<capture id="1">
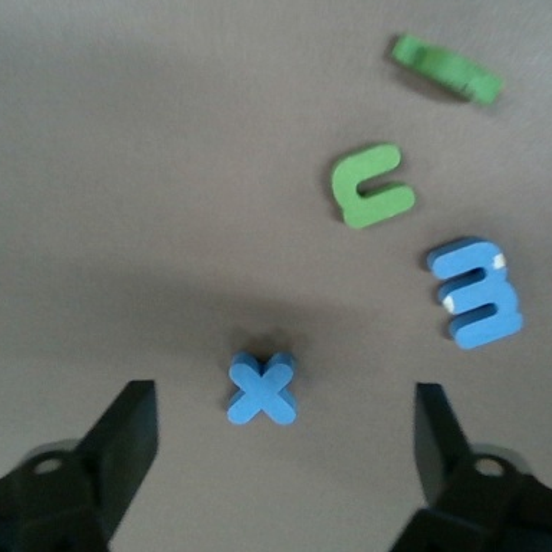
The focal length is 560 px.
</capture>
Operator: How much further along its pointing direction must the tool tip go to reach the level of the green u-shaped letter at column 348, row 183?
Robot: 1.9 cm.
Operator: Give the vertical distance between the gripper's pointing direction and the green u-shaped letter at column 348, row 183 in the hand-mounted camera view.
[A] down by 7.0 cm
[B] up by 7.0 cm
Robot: B
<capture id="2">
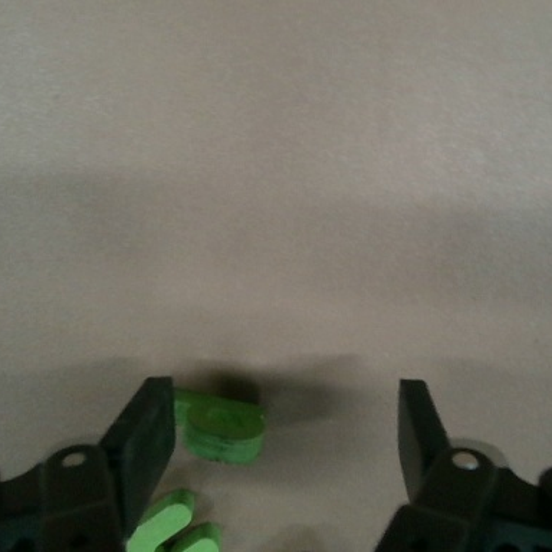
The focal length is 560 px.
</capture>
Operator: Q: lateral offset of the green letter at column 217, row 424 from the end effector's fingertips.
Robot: Left by 1.9 cm.
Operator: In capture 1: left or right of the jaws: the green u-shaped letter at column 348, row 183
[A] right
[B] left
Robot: A
